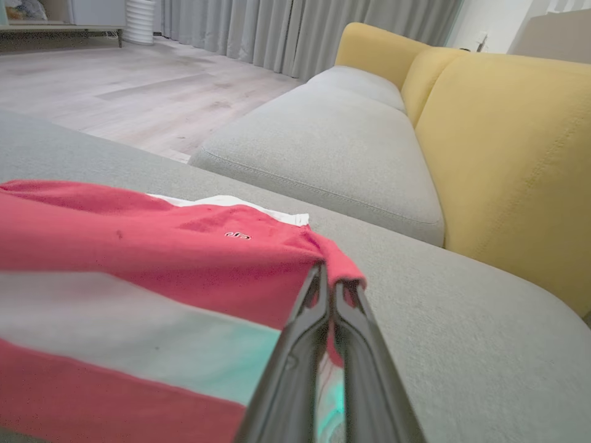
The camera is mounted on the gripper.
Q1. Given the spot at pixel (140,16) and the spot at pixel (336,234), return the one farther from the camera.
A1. the spot at pixel (140,16)

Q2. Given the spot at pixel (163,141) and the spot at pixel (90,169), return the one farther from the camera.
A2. the spot at pixel (163,141)

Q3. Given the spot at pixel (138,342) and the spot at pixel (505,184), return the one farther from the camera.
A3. the spot at pixel (505,184)

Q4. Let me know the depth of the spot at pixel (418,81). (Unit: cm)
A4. 174.7 cm

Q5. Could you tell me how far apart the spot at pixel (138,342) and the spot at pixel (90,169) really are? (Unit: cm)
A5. 28.1 cm

